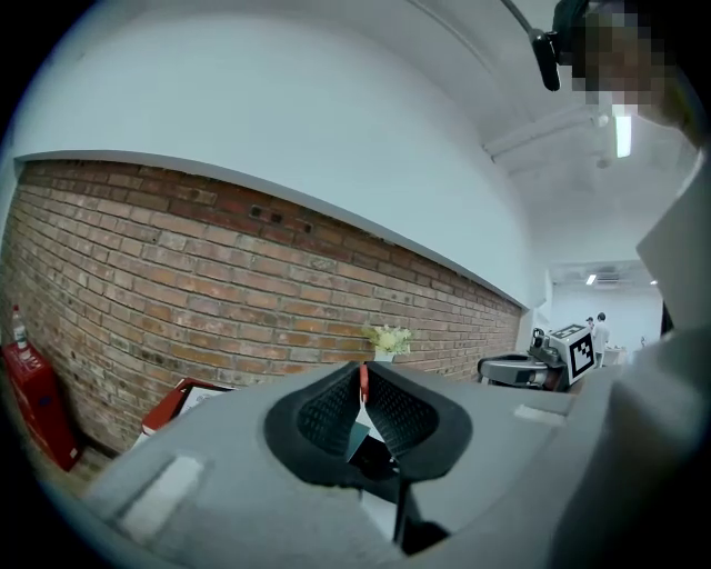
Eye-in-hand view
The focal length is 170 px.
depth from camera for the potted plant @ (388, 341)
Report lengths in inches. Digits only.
23
